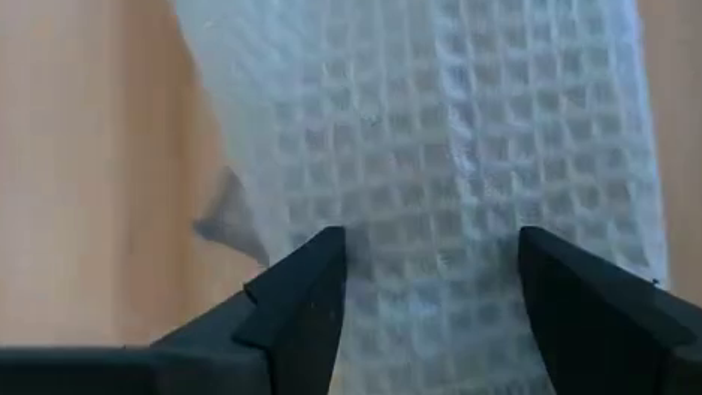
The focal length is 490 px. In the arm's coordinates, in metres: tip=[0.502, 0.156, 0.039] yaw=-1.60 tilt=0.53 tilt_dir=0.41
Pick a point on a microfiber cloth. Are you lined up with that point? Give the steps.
Microfiber cloth: pixel (433, 120)
Where the gripper would land: (437, 252)
Error right in the image ≈ 0.001 m
Error up in the image ≈ 0.029 m
Image right, in the arm's axes = (cos(yaw), sin(yaw)) = (cos(-1.60), sin(-1.60)) = (-0.029, -1.000)
Image up, in the arm's axes = (-sin(yaw), cos(yaw)) = (1.000, -0.029)
Move = error right * image right + error up * image up = 0.001 * (-0.029, -1.000) + 0.029 * (1.000, -0.029) = (0.029, -0.002) m
Target = tip + move = (0.502, 0.156) + (0.029, -0.002) = (0.531, 0.154) m
Length of the move = sqrt(0.029^2 + (-0.002)^2) = 0.029 m
Lined up (within 0.02 m)? 0.029 >= 0.02, so no
